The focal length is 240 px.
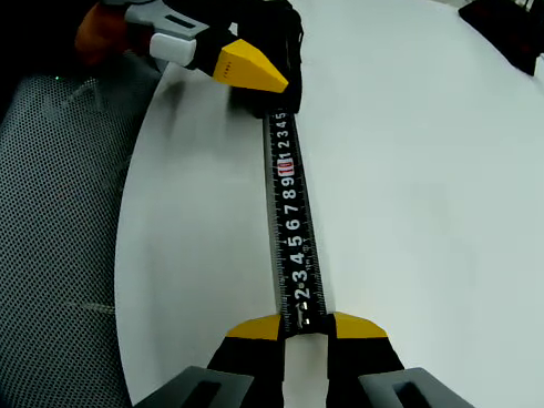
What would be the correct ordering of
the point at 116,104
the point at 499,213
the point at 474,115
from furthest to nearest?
1. the point at 116,104
2. the point at 474,115
3. the point at 499,213

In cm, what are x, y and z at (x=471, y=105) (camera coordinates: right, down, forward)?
(19.4, -9.9, 15.5)

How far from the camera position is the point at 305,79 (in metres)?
0.195

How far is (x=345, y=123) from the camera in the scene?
0.556 ft

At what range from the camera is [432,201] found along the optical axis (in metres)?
0.135

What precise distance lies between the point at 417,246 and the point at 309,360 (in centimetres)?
9.7

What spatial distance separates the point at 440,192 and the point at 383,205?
0.154 feet

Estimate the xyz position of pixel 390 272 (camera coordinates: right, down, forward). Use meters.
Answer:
(0.071, 0.042, 0.125)

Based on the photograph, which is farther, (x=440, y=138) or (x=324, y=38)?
(x=324, y=38)

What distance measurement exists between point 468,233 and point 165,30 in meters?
0.251

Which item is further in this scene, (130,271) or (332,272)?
(130,271)

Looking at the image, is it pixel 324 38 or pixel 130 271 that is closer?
pixel 130 271

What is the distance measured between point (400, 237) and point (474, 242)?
2.41 inches

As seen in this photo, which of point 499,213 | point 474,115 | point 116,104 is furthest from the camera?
point 116,104

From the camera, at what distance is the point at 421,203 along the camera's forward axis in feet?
0.446

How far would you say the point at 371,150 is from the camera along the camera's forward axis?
157 mm

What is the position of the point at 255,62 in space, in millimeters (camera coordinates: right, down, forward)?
(-14, -91, 133)

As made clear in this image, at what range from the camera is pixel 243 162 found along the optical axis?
17.2 cm

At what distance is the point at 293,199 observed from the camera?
13.9 cm

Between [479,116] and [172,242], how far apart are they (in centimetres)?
29.4

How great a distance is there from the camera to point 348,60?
198 mm

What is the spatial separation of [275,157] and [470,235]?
150 millimetres

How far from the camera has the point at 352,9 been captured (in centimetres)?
24.6
